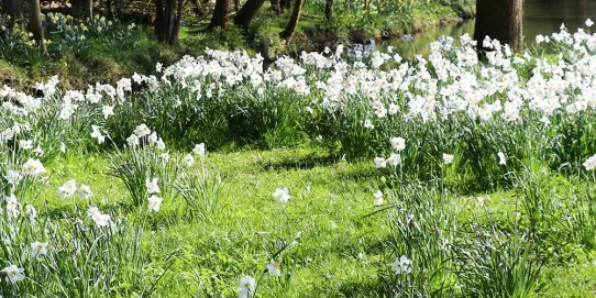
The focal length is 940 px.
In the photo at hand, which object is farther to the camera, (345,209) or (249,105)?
(249,105)

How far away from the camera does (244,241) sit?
222 inches

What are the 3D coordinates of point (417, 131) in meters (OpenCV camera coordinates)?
(0.87, -0.13, 7.00)

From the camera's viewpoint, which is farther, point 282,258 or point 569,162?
point 569,162

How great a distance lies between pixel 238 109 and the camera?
8.95 m

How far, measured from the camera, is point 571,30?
24948mm

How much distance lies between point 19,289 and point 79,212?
1.20 metres

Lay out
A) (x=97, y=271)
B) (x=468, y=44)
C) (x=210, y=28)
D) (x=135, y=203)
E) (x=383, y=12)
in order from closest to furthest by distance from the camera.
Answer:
(x=97, y=271)
(x=135, y=203)
(x=468, y=44)
(x=210, y=28)
(x=383, y=12)

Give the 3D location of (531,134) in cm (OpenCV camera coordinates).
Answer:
(160, -10, 660)

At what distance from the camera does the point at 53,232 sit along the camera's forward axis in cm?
462

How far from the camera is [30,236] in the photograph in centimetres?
445

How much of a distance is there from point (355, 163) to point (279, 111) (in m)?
1.34

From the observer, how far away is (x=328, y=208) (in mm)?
6413

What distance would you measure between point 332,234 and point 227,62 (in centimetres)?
399

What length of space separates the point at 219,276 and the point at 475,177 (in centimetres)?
251

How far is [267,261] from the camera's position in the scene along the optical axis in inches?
204

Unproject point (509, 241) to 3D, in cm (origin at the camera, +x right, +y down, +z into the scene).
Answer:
(105, 46, 481)

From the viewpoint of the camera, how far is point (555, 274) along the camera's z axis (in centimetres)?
505

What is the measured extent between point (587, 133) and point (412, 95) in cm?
147

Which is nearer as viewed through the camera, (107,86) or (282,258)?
(282,258)

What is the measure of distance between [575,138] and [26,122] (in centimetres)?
431

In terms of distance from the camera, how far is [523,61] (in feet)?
34.4

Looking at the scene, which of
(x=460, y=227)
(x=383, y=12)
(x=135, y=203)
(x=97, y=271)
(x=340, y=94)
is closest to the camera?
(x=97, y=271)
